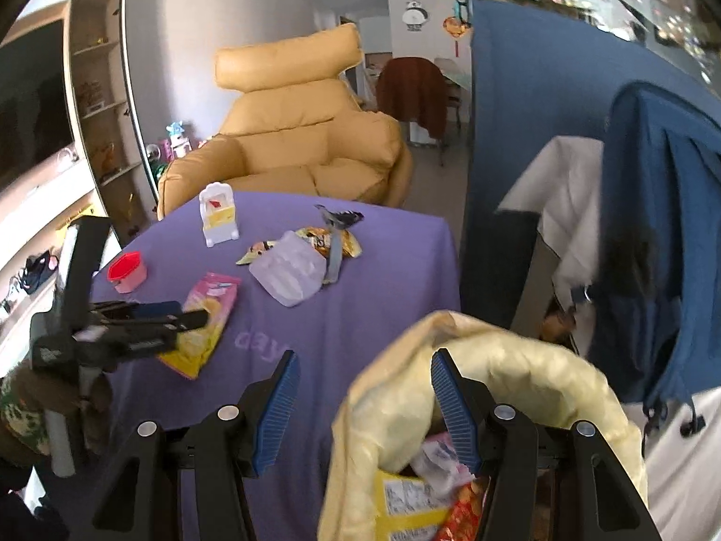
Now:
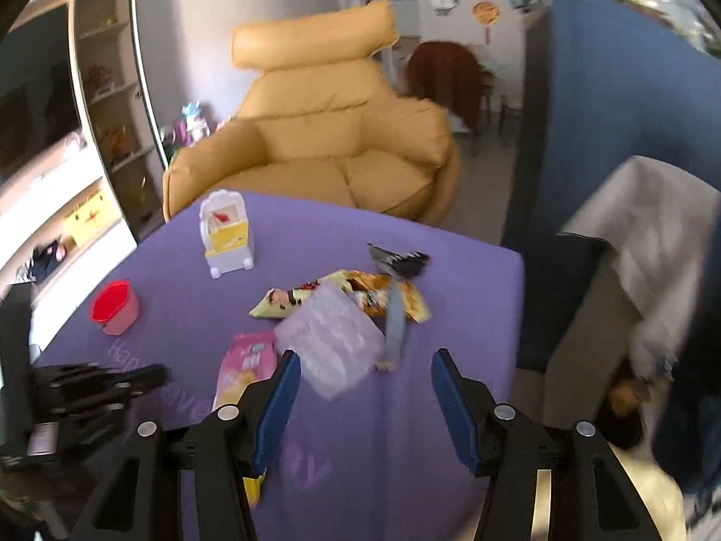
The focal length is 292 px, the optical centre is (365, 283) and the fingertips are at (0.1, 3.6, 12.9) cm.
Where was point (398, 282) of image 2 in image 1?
[339, 230]
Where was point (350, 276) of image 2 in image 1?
[307, 231]
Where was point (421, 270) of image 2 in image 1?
[354, 220]
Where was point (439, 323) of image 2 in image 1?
[371, 258]
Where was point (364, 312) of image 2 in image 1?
[315, 249]
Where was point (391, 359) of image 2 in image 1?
[332, 278]
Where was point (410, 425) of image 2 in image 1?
[344, 317]
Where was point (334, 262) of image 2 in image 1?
[298, 229]
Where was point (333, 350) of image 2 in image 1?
[292, 275]
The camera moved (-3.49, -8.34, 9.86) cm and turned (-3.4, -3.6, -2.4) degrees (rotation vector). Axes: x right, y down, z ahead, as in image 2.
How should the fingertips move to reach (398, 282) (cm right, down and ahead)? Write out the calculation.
Match in image 1: (339, 230)
Lens distortion: small
Corrected for the turn = (339, 230) rotated by (3.4, 3.6, 2.4) degrees = (360, 211)
Parallax in y = 211 - 282 = -71 px
Pixels from centre = 211 - 283 = -72 px
Depth = (focal length · move down - pixels from centre · move ahead) / parallax = (292 · (-8.34) - (-72) · 9.86) / (-71) = (-2435.28 - (-709.92)) / (-71) = -1725.36 / (-71) = 24.3 cm
Right of the camera = (x - centre x) · depth / focal length = (398 - 365) · 24.3 / 292 = 2.7 cm
Down from the camera = (y - centre y) · depth / focal length = (282 - 283) · 24.3 / 292 = -0.1 cm
From the fingertips = (right, down, depth) - fingertips = (2.7, -0.1, 24.3) - (0.1, 3.6, 12.9) = (2.6, -3.7, 11.4) cm
Between the fingers? no
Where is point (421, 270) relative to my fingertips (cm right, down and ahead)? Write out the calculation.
Match in image 1: (354, 220)
Lens distortion: small
Corrected for the turn = (354, 220) rotated by (3.4, 3.6, 2.4) degrees = (375, 202)
Parallax in y = 202 - 270 = -68 px
Pixels from centre = 202 - 283 = -81 px
Depth = (focal length · move down - pixels from centre · move ahead) / parallax = (292 · (-8.34) - (-81) · 9.86) / (-68) = (-2435.28 - (-798.66)) / (-68) = -1636.62 / (-68) = 24.1 cm
Right of the camera = (x - centre x) · depth / focal length = (421 - 365) · 24.1 / 292 = 4.6 cm
Down from the camera = (y - centre y) · depth / focal length = (270 - 283) · 24.1 / 292 = -1.1 cm
From the fingertips = (right, down, depth) - fingertips = (4.6, -1.1, 24.1) - (0.1, 3.6, 12.9) = (4.5, -4.7, 11.2) cm
Between the fingers? no
